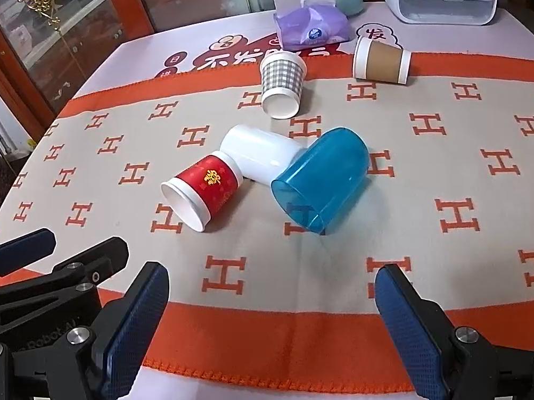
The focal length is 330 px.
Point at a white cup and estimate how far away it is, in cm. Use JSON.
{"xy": [261, 153], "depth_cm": 39.3}
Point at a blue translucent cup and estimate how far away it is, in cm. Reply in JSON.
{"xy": [314, 189], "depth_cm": 33.4}
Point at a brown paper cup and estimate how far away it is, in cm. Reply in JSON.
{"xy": [383, 62], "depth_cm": 47.5}
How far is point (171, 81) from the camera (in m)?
0.666
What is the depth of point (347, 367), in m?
0.271
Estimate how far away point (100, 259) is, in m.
0.158
